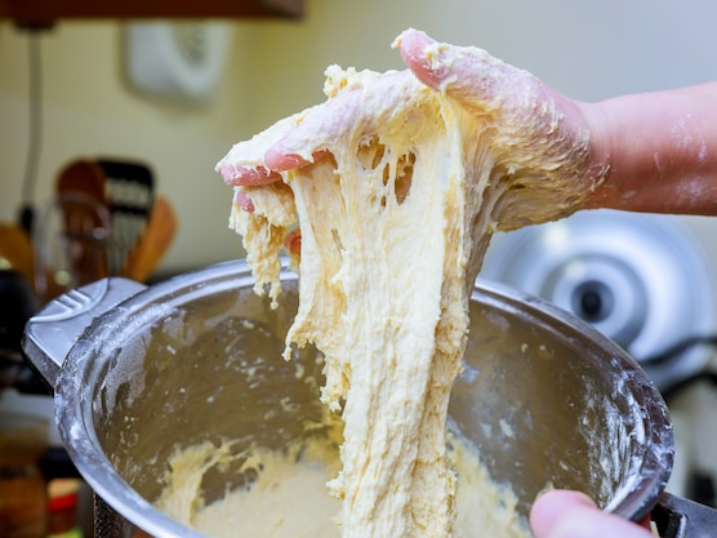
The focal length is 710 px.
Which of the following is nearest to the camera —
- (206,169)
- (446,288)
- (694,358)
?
(446,288)

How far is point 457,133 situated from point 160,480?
338 mm

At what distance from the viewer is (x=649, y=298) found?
3.90 feet

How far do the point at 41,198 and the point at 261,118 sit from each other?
0.77 metres

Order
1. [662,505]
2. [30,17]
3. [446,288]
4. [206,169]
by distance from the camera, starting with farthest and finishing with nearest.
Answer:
[206,169] > [30,17] > [446,288] > [662,505]

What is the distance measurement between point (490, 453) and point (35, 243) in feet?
2.17

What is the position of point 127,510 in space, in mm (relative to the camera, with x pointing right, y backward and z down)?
(-97, -295, 101)

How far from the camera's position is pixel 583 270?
4.09 feet

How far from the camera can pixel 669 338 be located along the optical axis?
1177mm

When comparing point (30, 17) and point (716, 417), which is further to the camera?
point (716, 417)

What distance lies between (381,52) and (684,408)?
3.04ft

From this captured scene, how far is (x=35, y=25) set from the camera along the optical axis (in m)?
1.02

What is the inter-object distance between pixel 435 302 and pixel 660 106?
203 millimetres

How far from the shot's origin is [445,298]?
43 cm

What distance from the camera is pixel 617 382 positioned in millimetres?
449

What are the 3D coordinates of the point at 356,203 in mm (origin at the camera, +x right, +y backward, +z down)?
(-1, -424, -39)

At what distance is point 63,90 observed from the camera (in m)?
1.16

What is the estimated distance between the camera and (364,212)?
0.43m

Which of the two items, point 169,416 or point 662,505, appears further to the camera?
point 169,416

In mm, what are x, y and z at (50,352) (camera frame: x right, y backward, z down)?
(-182, -417, 50)

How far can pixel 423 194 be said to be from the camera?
1.40 ft

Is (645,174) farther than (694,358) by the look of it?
No

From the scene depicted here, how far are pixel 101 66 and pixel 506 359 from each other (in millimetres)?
1013
